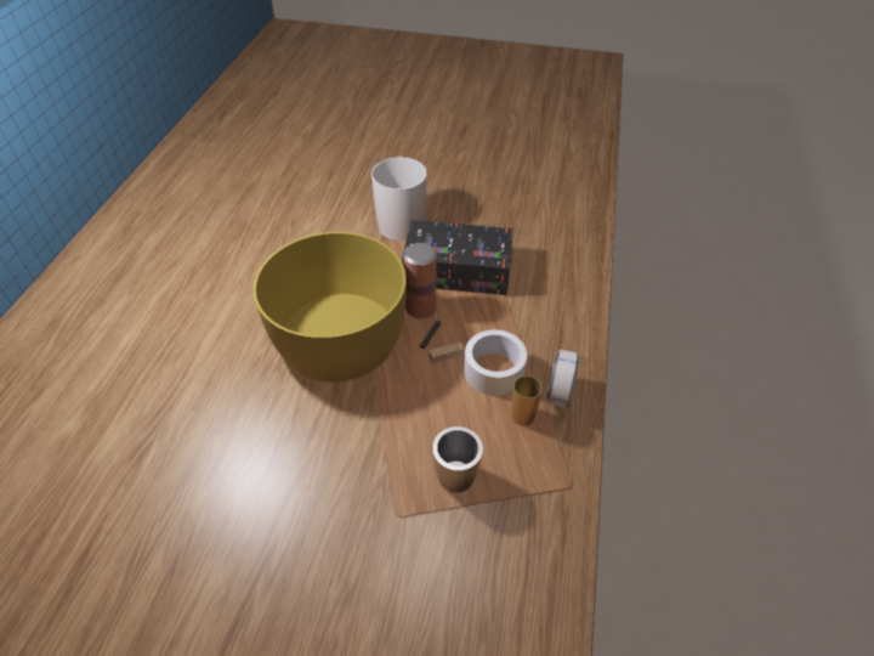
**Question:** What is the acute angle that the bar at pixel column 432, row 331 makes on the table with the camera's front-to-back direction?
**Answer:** 26 deg

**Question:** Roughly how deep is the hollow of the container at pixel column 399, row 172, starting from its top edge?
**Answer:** 121mm

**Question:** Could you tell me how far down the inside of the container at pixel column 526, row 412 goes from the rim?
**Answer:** 65mm

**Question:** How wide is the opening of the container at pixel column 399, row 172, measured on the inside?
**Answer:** 98mm

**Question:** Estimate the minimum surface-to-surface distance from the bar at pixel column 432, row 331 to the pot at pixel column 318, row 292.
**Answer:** 38mm

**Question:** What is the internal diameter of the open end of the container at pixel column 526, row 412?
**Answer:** 39mm

